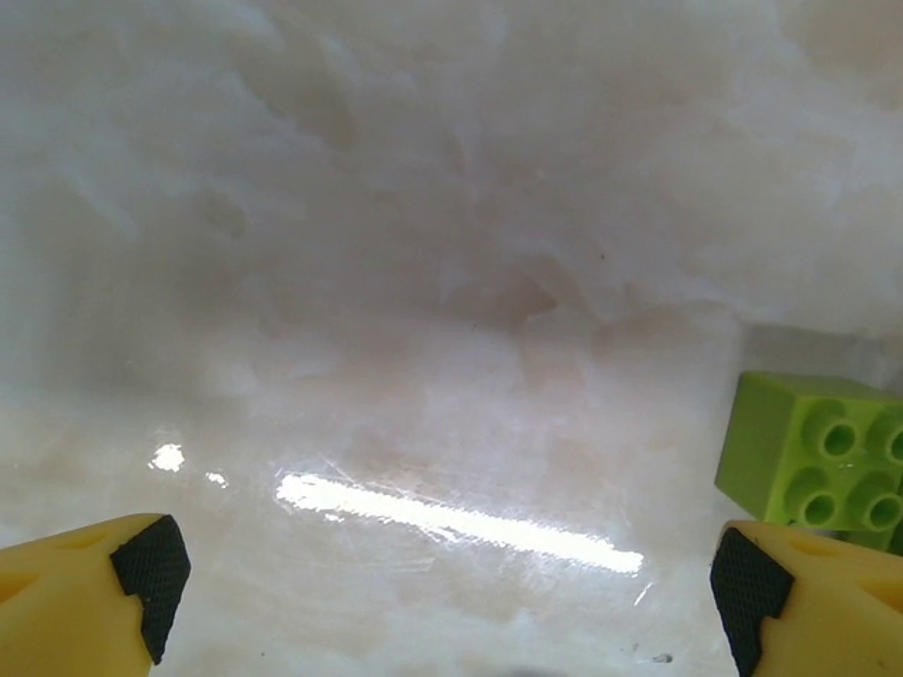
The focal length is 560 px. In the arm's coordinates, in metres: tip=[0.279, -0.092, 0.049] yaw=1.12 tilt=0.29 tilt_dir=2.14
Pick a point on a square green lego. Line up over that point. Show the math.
Square green lego: at (819, 459)
Spot straight below the gripper: (421, 456)
Gap right in the picture ≈ 0.085 m
Gap up in the picture ≈ 0.004 m
Picture right, in the arm's axes = (cos(yaw), sin(yaw)) = (cos(1.12), sin(1.12)) = (0.436, 0.900)
Picture up, in the arm's axes = (-sin(yaw), cos(yaw)) = (-0.900, 0.436)
Move = gap right · picture right + gap up · picture up = 0.085 · (0.436, 0.900) + 0.004 · (-0.900, 0.436) = (0.033, 0.078) m
Goal = tip + move = (0.279, -0.092) + (0.033, 0.078) = (0.312, -0.014) m
Distance to move = √(0.033² + 0.078²) = 0.085 m
Lined up to begin with (within 0.02 m)? 0.085 ≥ 0.02, so no
